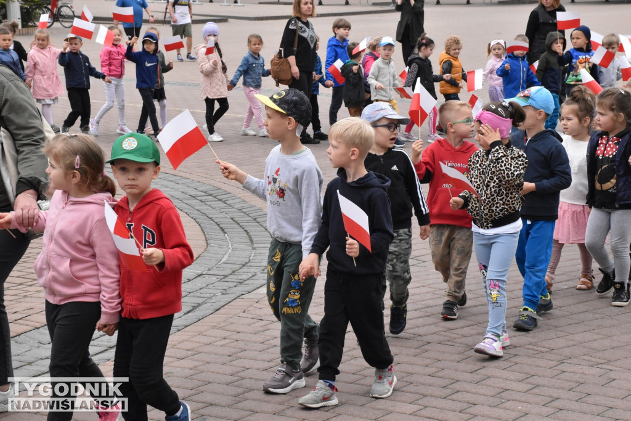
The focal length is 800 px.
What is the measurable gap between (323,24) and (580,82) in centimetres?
1857

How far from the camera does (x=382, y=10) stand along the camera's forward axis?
3344cm

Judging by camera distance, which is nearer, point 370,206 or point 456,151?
point 370,206

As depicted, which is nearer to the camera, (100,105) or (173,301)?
(173,301)

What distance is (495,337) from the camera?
194 inches

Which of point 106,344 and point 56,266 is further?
point 106,344

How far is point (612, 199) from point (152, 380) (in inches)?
148

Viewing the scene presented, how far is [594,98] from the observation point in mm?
5961

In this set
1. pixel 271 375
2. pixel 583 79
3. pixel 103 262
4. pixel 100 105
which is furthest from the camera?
pixel 100 105

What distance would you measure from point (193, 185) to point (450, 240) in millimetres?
4954

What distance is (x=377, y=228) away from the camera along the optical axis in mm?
4227

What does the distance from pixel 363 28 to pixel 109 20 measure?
9.20 m

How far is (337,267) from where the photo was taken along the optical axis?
4.29 metres

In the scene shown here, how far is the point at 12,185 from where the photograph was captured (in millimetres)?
4203

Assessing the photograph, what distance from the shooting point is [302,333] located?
177 inches

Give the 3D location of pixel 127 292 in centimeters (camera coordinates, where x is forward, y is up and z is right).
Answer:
(367, -38, -87)

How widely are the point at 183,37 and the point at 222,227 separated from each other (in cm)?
1638

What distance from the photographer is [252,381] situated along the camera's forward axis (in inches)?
184

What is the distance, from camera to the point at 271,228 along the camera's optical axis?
14.8 feet

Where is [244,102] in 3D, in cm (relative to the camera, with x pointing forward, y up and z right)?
(1639, 223, -146)

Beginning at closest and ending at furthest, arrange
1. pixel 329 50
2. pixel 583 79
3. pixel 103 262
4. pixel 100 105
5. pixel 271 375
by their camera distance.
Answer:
pixel 103 262 → pixel 271 375 → pixel 583 79 → pixel 329 50 → pixel 100 105

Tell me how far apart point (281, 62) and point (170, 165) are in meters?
2.16

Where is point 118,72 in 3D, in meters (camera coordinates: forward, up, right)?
(13.16, 2.28, -3.26)
